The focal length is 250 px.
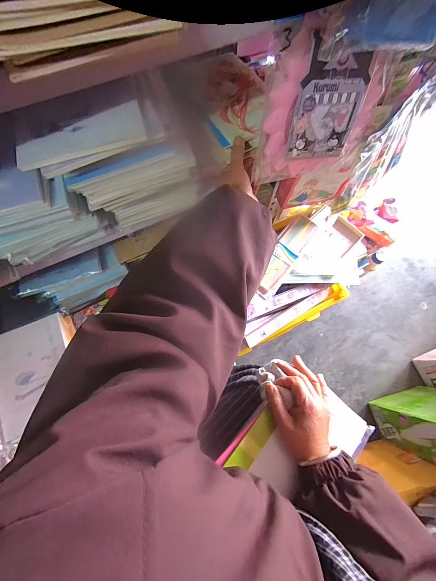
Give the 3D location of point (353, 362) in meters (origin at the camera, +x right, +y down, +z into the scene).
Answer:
(0.475, 0.251, 0.880)

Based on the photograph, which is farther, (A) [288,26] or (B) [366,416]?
(B) [366,416]

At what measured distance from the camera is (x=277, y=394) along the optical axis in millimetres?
378

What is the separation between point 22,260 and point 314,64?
47.1cm

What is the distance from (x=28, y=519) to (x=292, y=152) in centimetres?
44.0

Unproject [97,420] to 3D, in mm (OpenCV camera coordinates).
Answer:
(-79, 85, 163)

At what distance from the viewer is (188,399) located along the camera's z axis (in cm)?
19.9

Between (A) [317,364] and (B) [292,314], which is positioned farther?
(A) [317,364]

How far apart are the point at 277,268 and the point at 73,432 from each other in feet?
1.431

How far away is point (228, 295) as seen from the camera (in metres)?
0.293

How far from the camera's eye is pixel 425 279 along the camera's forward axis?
0.948m

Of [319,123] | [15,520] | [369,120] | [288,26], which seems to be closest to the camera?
[15,520]

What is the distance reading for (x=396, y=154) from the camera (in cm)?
53.9

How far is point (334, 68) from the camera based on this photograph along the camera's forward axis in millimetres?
301

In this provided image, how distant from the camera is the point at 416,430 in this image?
0.651m

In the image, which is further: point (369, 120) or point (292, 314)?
point (292, 314)

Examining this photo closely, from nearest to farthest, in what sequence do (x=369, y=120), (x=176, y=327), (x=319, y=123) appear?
1. (x=176, y=327)
2. (x=319, y=123)
3. (x=369, y=120)

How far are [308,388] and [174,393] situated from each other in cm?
26.0

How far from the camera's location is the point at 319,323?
2.969 feet

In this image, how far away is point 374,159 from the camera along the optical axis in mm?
482

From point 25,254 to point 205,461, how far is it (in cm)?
38.4

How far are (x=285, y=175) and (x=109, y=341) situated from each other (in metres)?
0.380

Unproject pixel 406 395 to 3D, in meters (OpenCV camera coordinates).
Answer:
(0.600, 0.335, 0.799)
